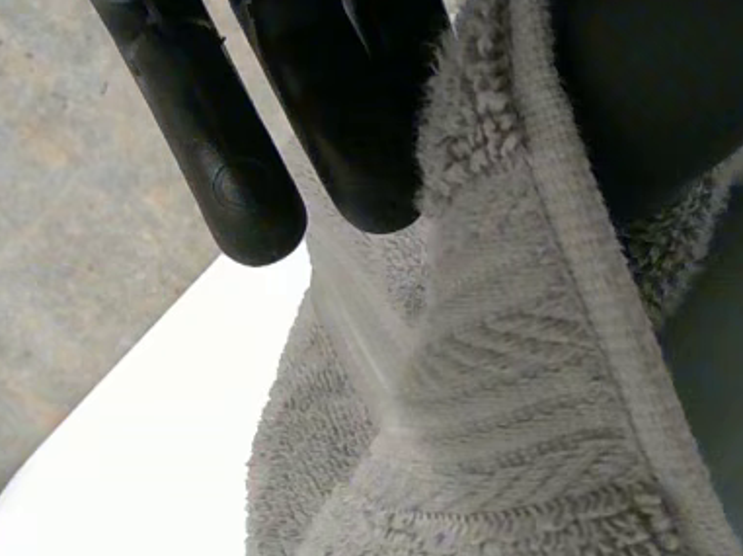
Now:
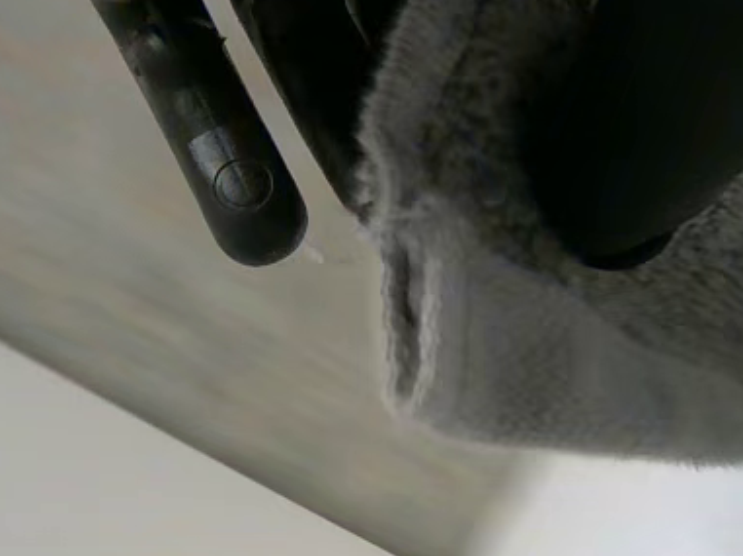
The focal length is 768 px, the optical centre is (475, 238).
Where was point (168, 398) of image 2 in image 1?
out of view
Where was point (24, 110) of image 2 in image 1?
out of view
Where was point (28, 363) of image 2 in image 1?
out of view
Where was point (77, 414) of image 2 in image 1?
out of view
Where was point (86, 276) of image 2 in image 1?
out of view
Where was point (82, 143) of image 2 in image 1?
out of view
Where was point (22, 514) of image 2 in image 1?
out of view
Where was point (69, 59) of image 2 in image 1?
out of view
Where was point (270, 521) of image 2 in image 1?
out of view
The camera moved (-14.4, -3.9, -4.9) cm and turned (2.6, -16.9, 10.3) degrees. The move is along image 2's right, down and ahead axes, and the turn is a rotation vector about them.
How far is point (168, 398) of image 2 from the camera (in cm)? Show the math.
In image 1: out of view, so can't triangulate
Estimated depth ≈ 68.3 cm
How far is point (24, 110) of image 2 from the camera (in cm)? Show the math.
In image 1: out of view, so can't triangulate
Estimated depth ≈ 63.6 cm
